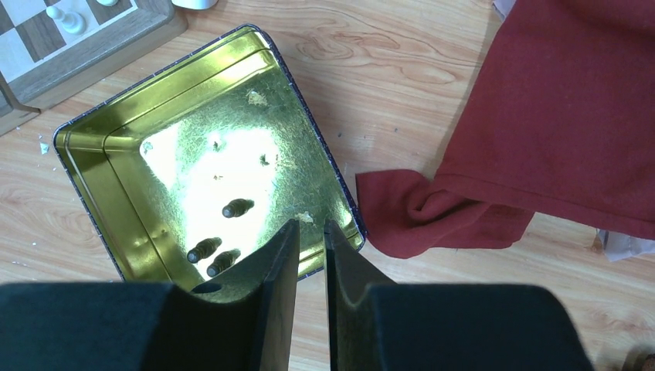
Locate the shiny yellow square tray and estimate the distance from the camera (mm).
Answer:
[100, 178], 259 mm

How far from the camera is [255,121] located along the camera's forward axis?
272mm

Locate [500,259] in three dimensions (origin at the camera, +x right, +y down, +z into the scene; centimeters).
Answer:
(14.6, 6.3, 27.3)

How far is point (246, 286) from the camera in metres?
0.075

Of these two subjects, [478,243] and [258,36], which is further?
[478,243]

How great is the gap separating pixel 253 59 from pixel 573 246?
0.987ft

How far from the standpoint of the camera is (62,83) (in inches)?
10.21

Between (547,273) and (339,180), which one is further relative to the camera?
(547,273)

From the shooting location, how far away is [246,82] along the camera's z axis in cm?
27.0

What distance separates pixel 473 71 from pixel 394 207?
126mm

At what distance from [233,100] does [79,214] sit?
0.563 feet

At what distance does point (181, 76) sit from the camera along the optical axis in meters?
0.243

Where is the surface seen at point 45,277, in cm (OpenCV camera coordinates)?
(-25.1, 8.4, 29.5)

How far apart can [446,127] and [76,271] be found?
0.345 m

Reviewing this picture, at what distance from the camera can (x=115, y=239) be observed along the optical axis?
0.242m

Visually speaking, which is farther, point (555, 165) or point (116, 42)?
point (116, 42)

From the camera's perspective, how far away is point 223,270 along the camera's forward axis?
0.263m

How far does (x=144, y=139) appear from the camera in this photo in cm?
27.9
